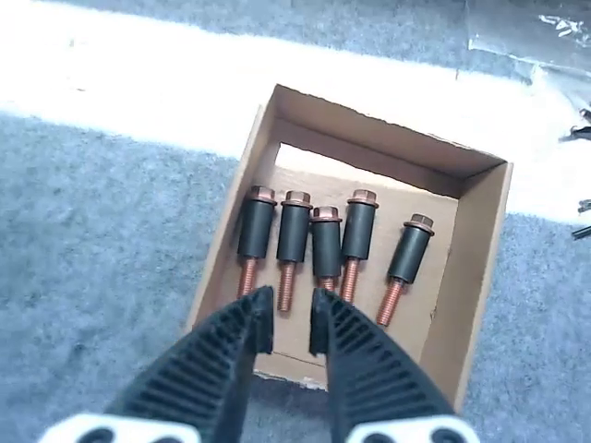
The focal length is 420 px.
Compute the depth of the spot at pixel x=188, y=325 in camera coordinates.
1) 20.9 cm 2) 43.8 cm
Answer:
1)
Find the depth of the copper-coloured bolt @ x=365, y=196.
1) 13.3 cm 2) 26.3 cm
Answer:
2)
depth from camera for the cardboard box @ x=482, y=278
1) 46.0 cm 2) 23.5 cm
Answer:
2)
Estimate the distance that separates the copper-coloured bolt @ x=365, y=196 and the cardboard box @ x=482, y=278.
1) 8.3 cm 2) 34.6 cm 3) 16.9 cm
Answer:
1)
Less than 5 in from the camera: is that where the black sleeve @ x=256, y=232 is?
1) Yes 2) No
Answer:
2)
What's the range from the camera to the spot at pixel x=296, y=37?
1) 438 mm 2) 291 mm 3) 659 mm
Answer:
2)
